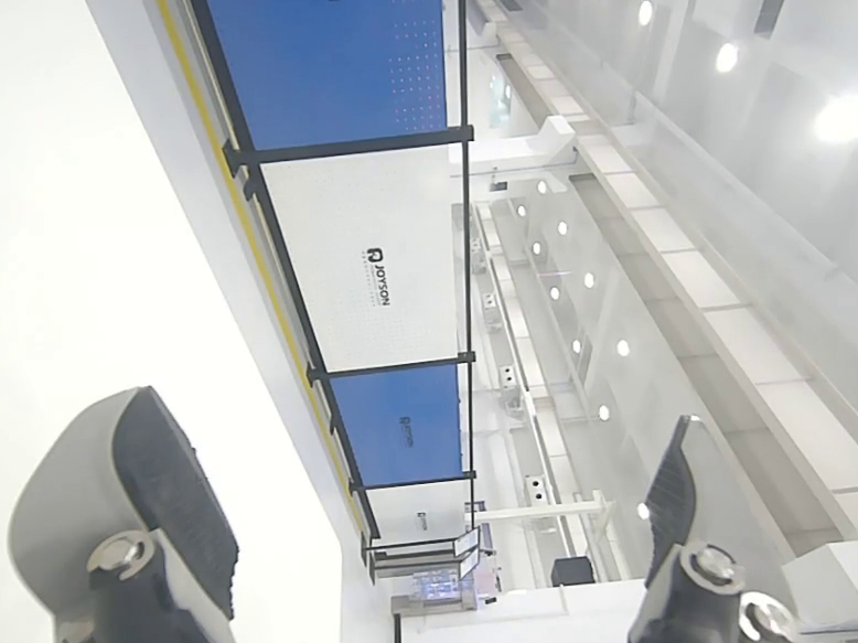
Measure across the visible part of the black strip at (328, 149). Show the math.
True size ~ 89.8 cm
Opposite edges: (240, 162), (474, 130)
Size in the image = sqrt((474 - 240)**2 + (162 - 130)**2) = 236 px
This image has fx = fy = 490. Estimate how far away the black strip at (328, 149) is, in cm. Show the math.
Depth = focal length * true size / size in the image = 490 * 89.8 / 236 = 186.4 cm
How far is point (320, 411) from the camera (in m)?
2.73
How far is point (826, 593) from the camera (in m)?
2.94
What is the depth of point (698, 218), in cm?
453.1
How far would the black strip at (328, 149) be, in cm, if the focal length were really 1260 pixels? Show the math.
Depth = focal length * true size / size in the image = 1260 * 89.8 / 236 = 479.4 cm
